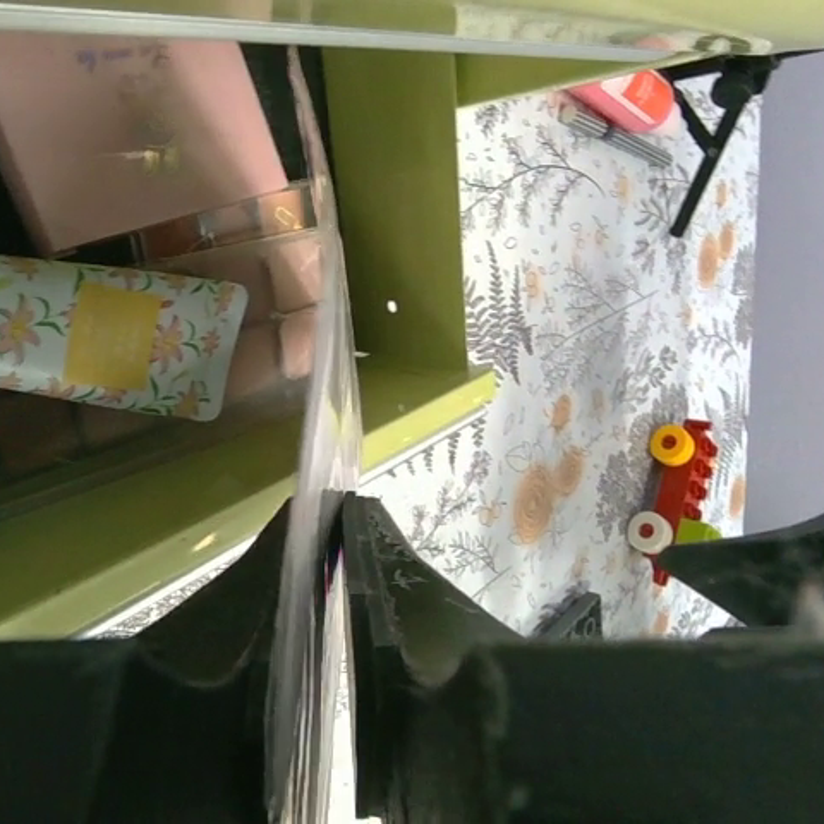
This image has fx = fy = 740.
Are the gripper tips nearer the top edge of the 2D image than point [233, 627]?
Yes.

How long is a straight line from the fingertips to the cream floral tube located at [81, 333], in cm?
The cream floral tube located at [81, 333] is 6.8 cm away.

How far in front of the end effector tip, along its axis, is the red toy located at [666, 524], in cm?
18.6 cm from the fingertips.

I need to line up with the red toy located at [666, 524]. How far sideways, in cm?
That's 22.1 cm right.

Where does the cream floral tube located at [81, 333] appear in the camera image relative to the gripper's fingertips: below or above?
The cream floral tube located at [81, 333] appears above the gripper's fingertips in the camera image.

